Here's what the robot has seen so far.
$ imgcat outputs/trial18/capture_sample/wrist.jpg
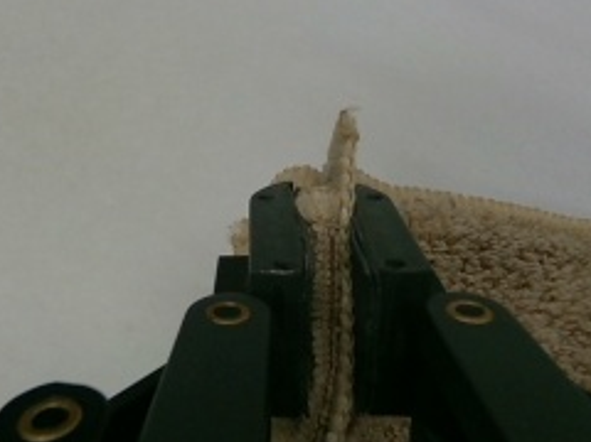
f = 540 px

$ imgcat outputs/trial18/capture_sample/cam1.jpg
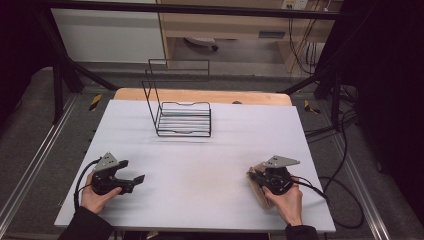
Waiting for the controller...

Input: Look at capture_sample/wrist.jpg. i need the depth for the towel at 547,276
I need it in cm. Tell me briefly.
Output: 15.0 cm from the camera.
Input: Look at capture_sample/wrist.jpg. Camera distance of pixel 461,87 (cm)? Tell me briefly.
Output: 19.3 cm, roughly.
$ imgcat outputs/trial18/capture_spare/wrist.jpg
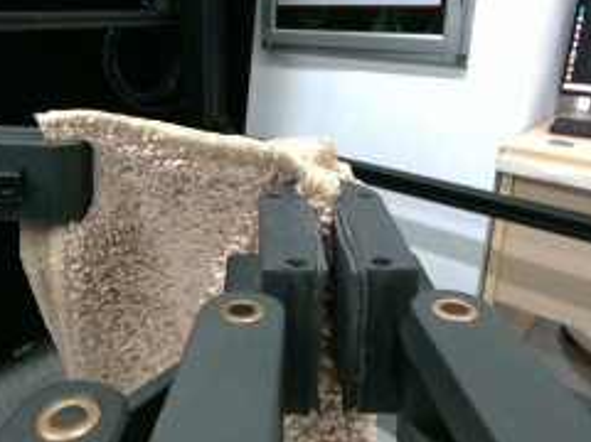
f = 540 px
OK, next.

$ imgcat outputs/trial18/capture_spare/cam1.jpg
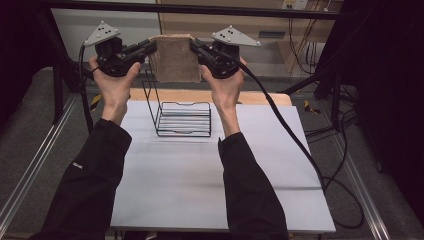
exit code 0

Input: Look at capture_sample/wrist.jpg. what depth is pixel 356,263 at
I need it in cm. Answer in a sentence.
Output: It's roughly 8.5 cm from the lens.
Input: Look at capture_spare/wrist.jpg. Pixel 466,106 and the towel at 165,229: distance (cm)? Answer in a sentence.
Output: It comes to 123.9 cm.
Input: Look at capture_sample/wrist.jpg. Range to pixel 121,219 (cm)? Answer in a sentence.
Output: I'd estimate 17.2 cm.
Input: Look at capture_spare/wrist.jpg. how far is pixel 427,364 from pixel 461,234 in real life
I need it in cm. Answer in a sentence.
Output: It's about 139.6 cm.
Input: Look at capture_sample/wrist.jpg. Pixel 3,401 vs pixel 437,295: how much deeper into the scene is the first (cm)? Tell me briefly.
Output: 7.2 cm.
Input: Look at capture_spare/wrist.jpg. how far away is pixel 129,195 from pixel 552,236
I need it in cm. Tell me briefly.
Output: ~131.2 cm
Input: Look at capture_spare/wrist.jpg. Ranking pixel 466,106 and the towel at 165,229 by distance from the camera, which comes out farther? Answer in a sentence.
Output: Pixel 466,106 lies farther out.
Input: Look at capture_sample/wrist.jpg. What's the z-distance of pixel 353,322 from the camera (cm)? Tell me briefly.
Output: 8.7 cm, roughly.
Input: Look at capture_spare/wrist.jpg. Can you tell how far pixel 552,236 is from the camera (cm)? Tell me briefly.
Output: About 129.8 cm.
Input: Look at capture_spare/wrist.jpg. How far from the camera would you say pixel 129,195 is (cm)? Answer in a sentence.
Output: Its depth is about 16.3 cm.
